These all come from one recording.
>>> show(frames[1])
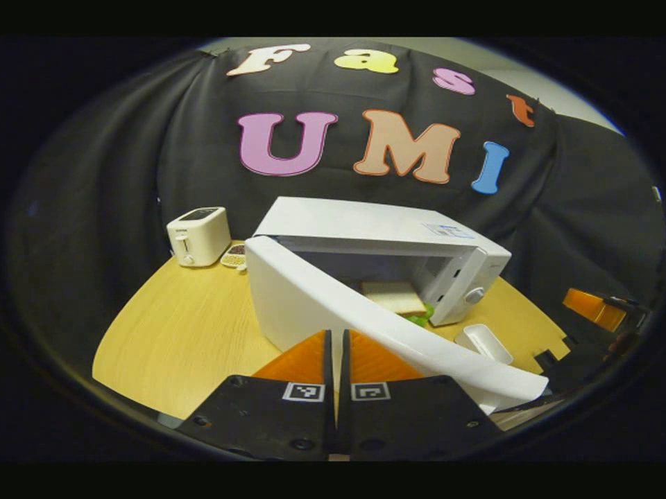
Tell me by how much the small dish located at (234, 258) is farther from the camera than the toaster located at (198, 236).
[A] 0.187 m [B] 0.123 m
B
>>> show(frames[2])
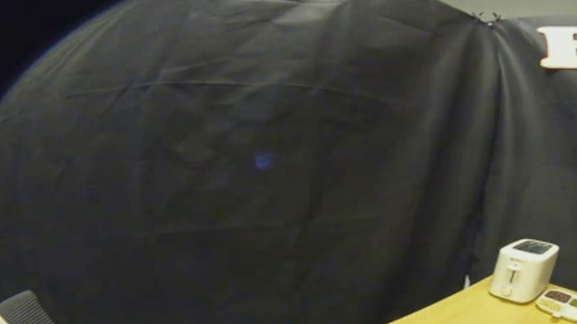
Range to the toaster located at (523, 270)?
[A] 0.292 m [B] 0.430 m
B
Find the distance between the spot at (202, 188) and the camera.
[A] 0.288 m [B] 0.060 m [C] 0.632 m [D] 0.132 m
C
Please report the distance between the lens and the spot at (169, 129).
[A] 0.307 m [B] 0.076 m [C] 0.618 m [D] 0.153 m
C
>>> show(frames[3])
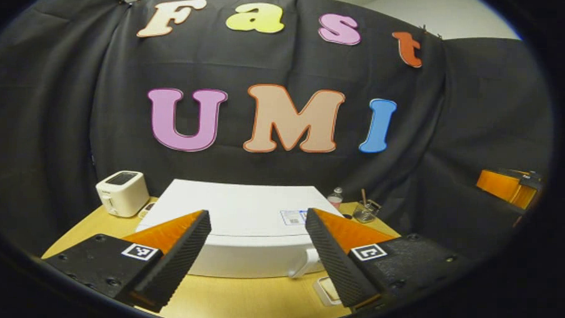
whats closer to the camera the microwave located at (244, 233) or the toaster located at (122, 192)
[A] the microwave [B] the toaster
A
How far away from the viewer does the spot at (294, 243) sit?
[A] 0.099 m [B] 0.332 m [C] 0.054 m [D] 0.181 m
B
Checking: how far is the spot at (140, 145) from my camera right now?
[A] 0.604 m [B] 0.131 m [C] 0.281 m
A
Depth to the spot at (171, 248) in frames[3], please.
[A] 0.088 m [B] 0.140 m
A
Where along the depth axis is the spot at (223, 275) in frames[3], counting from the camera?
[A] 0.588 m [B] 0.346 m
B
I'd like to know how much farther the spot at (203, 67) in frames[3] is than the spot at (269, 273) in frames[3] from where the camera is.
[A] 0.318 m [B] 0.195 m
B
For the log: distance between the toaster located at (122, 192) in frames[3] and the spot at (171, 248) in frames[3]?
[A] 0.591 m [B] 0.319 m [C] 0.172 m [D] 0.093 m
A
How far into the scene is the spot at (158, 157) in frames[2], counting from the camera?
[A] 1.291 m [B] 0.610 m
B
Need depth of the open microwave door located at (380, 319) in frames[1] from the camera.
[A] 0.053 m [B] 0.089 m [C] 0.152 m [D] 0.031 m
C
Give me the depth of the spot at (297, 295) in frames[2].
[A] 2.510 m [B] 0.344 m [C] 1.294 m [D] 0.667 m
D
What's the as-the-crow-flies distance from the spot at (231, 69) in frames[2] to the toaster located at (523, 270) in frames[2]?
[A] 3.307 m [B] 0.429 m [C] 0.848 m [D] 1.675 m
C
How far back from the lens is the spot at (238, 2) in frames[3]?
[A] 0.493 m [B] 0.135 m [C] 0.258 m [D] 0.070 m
A
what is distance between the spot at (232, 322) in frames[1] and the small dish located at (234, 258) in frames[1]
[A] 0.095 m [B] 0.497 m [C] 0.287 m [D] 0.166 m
C
